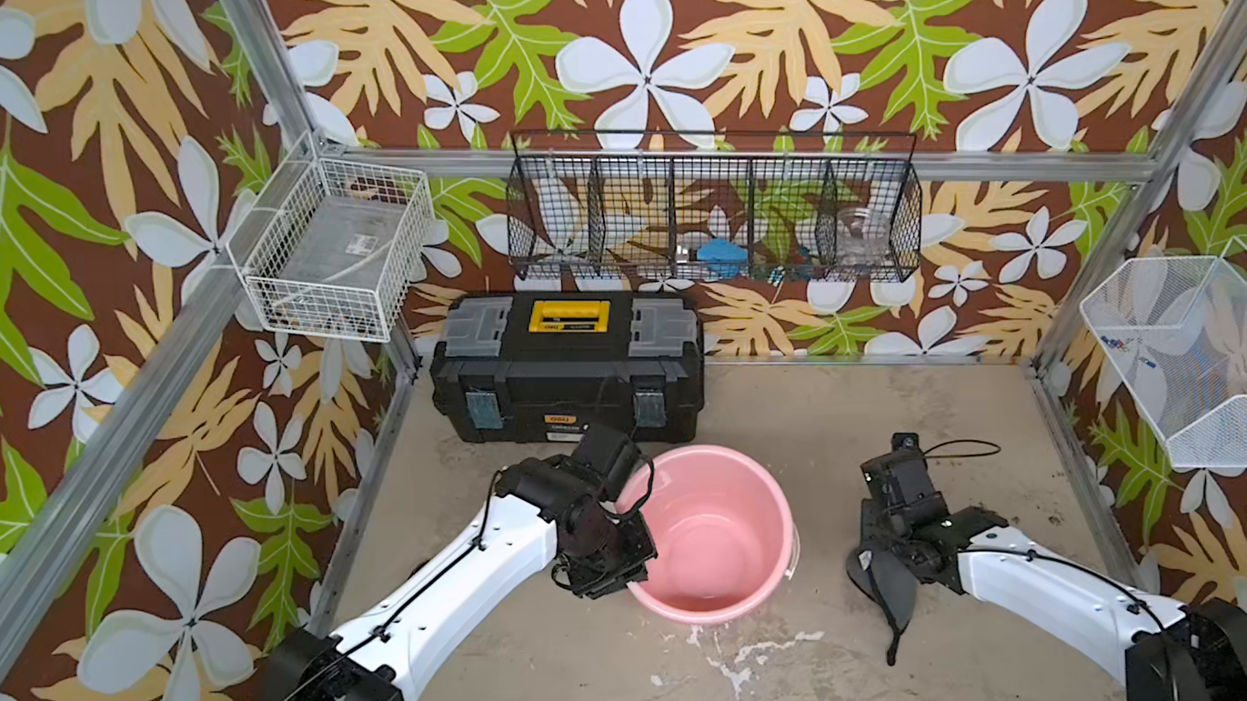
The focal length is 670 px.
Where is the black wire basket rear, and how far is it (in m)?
(673, 202), 0.988 m
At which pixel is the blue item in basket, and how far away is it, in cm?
(724, 257), 96.2 cm
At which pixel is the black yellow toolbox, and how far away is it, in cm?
(514, 367), 98.3 cm
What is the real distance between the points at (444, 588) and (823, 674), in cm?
56.5
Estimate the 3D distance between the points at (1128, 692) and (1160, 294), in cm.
73.9
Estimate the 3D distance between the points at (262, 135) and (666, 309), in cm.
58.0
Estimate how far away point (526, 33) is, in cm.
82.3
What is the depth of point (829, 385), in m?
1.21
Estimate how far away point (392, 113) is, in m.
0.91
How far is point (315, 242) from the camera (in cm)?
87.8
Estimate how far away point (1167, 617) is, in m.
0.48
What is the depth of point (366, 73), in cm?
87.1
